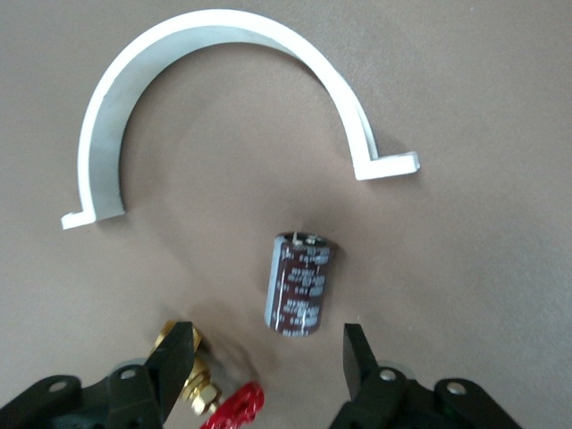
The gripper, to aim squarely at the red handwheel, must move in the image down.
Laterally, the capacitor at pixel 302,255 lies away from the gripper tips by 1.7 centimetres to the right.
For the arm to point straight at the white curved clip, its up/down shift in the gripper's own frame is 15.0 centimetres up.
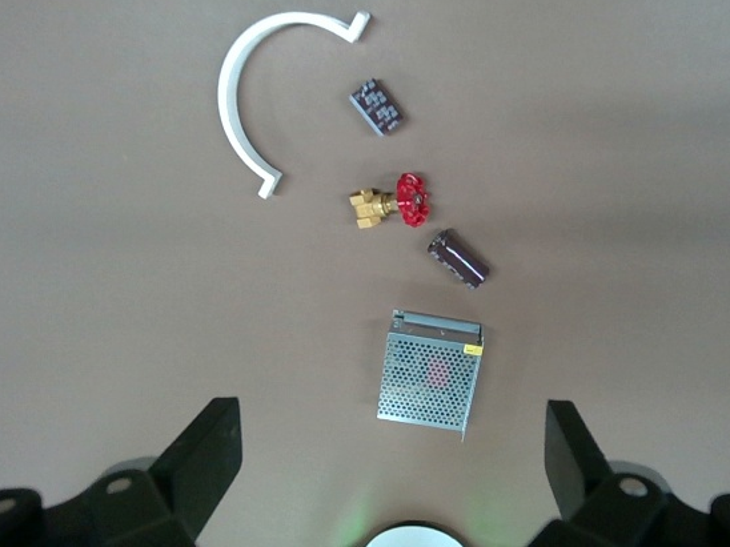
The gripper, to aim squarely at the white curved clip, must move in the image up.
Laterally, the white curved clip lies away from the gripper tips by 14.1 centimetres to the left.
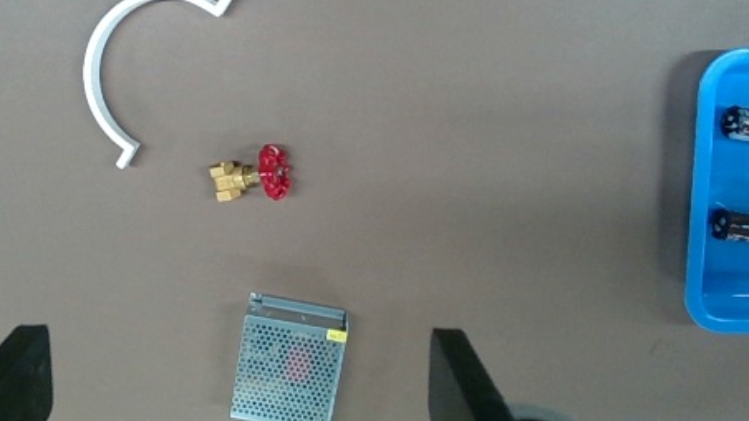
Laterally, the red-handled valve at pixel 232,176 lies away from the gripper tips by 3.6 centimetres to the left.
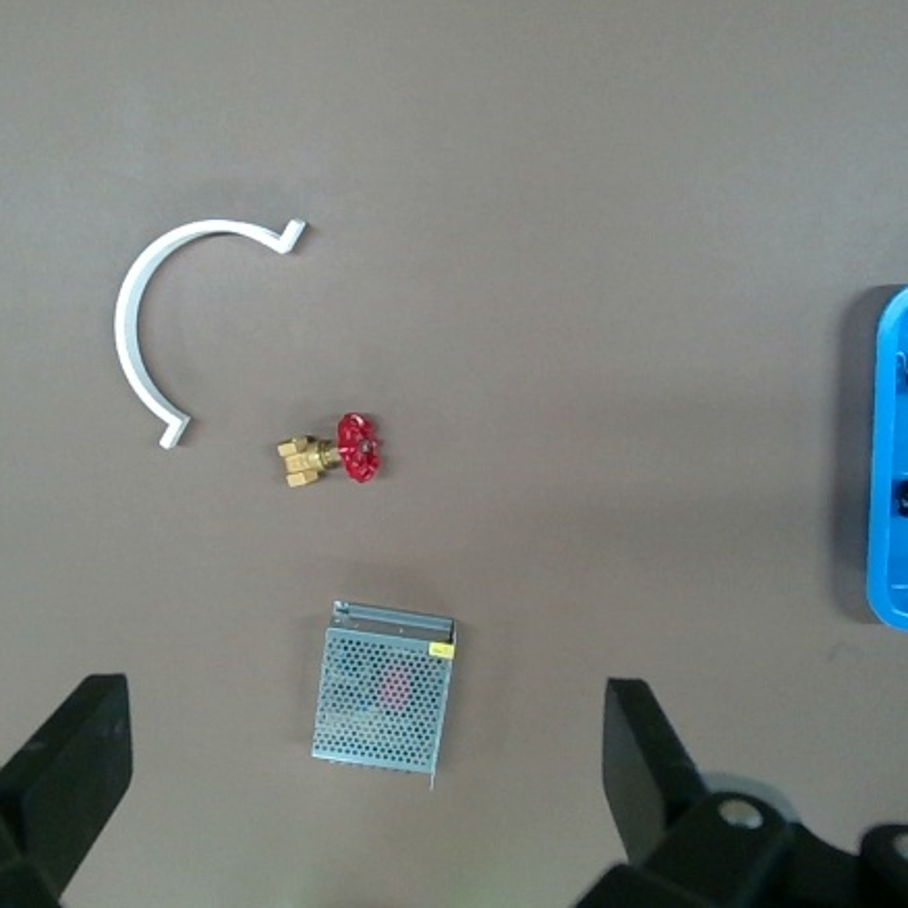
Laterally, the red-handled valve at pixel 311,457 lies away from the gripper tips by 7.0 centimetres to the left.
